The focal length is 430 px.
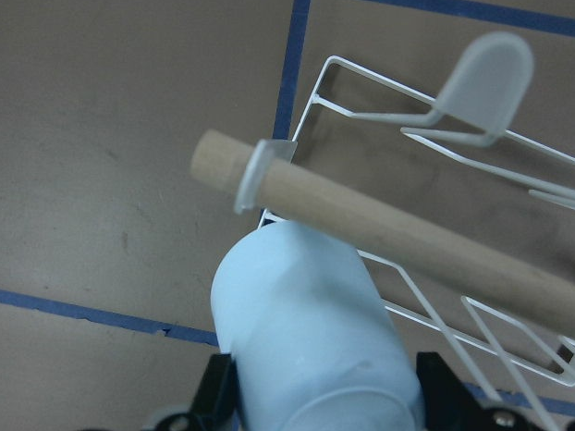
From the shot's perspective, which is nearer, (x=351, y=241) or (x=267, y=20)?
(x=351, y=241)

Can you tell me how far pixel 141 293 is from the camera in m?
0.300

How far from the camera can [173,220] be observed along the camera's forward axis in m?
0.290

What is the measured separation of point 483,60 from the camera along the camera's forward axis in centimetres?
11.4

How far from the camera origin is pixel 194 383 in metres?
0.307

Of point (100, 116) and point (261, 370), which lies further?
point (100, 116)

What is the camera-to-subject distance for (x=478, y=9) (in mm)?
256

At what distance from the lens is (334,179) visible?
0.276m

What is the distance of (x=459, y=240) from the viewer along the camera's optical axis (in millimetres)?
107

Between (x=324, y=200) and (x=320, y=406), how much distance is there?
6.3 cm

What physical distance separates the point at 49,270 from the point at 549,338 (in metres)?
0.344

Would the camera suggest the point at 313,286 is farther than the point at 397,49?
No

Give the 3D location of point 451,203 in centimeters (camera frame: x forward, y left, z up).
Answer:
(27.3, -10.5, 0.8)

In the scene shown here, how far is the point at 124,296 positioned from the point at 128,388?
0.070 meters

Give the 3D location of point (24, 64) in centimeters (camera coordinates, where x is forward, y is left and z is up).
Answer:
(28.3, 17.2, 9.9)

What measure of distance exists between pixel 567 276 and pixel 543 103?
4.40 inches

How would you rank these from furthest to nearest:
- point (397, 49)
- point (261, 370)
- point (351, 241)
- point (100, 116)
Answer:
point (100, 116), point (397, 49), point (261, 370), point (351, 241)

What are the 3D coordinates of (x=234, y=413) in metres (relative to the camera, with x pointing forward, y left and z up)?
(0.151, 0.019, -0.070)

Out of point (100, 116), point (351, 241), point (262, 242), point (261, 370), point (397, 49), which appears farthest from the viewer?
point (100, 116)

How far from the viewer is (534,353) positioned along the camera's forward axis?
0.283 m

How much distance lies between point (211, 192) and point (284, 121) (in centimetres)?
6.7

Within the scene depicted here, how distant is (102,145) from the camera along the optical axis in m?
0.286

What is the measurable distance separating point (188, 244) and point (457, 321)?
7.37 inches
